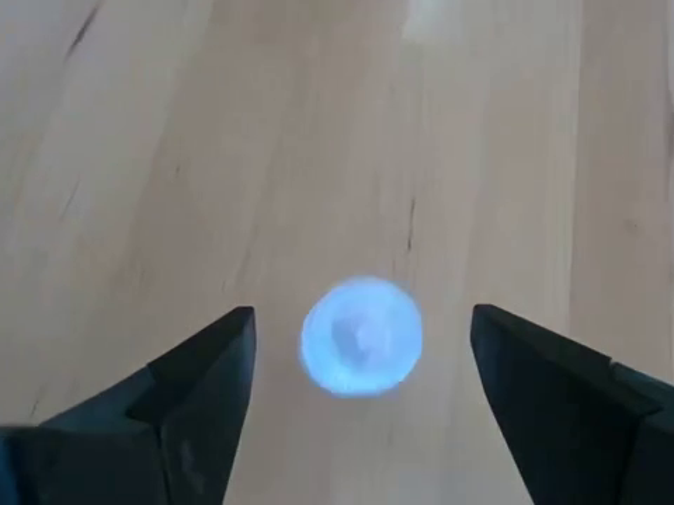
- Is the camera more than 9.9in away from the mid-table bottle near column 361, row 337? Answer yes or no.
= No
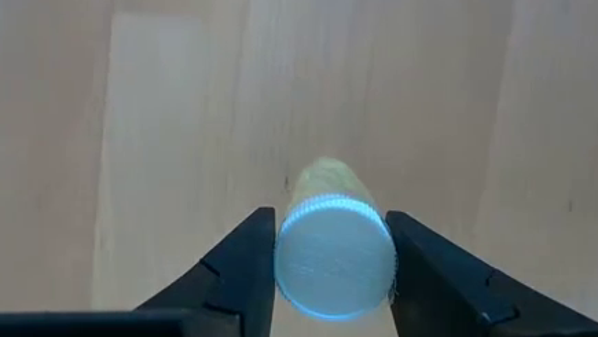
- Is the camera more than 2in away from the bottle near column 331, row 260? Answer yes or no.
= Yes
